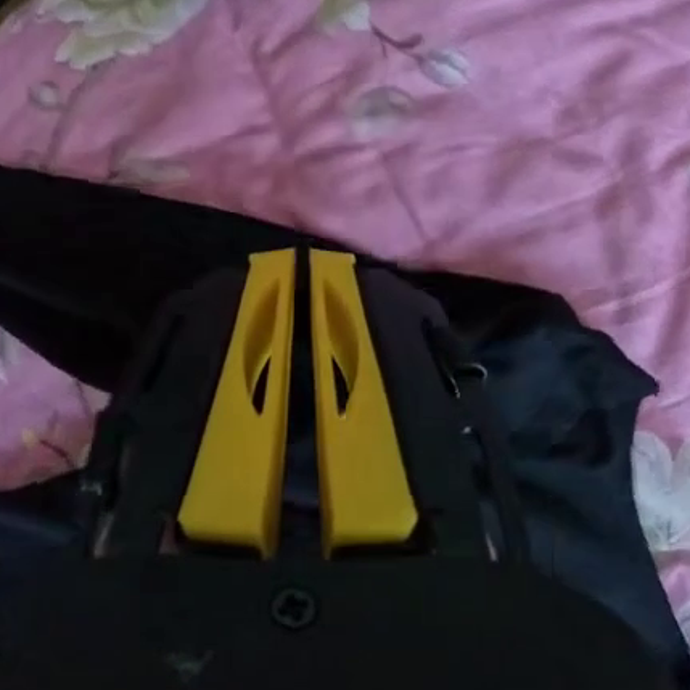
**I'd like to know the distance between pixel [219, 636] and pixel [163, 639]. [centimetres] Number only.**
0.7

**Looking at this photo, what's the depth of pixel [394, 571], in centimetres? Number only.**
5.5

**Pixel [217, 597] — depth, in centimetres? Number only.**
5.1

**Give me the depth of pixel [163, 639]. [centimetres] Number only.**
4.6

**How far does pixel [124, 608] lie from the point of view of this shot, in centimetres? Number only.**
4.8

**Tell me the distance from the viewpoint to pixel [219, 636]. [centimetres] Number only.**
4.8

